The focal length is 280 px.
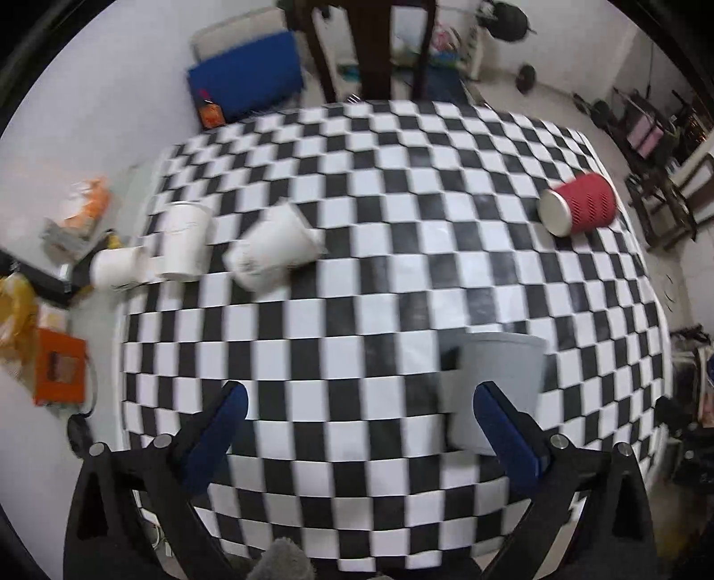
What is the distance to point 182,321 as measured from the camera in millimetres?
329

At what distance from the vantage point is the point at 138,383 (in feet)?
1.007

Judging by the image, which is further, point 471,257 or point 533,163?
point 533,163

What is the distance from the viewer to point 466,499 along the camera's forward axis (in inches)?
9.90

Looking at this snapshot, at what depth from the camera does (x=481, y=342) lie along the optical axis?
234 mm

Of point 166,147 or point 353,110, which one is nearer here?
point 353,110

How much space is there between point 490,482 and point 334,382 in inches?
9.19

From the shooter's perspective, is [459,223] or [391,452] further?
[459,223]

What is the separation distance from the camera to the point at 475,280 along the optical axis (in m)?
0.323

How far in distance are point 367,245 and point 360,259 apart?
21 millimetres

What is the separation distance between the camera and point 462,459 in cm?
26.7

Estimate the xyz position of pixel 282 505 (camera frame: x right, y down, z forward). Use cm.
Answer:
(-9.6, 25.1, 26.0)

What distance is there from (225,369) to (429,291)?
0.271m

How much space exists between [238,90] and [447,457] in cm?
127.9

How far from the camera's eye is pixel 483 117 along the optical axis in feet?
1.330

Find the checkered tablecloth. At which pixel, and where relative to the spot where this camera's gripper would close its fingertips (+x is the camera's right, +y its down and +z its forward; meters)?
[357,268], offset (-0.003, -0.076, 0.204)

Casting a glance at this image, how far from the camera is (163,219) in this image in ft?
1.248

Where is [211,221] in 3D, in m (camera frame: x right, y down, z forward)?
(-0.206, -0.112, 0.329)

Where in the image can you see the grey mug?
(501, 381)
